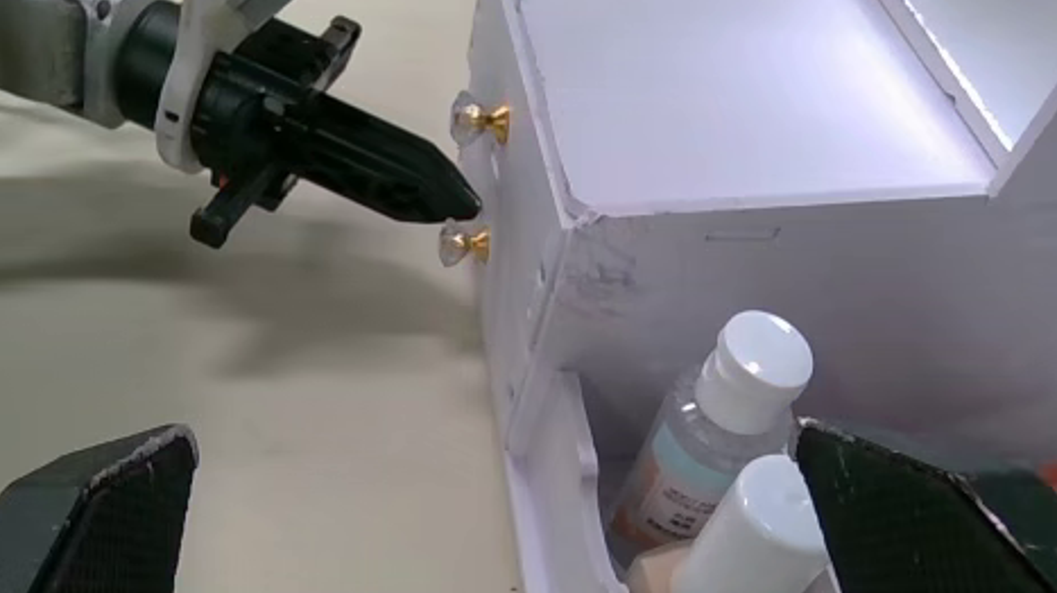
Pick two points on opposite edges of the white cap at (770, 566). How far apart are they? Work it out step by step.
Real size ≈ 2.3 cm
Opposite edges: (708, 523), (805, 590)
Size in the image = sqrt((805 - 708)^2 + (590 - 523)^2) = 118 px
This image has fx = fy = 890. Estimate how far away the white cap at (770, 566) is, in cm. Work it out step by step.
Depth = focal length * real size / size in the image = 890 * 2.3 / 118 = 17.3 cm
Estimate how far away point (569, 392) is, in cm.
26.0
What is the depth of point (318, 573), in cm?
27.2
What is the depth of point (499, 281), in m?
0.306
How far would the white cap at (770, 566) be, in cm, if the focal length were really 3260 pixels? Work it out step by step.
Depth = focal length * real size / size in the image = 3260 * 2.3 / 118 = 63.5 cm
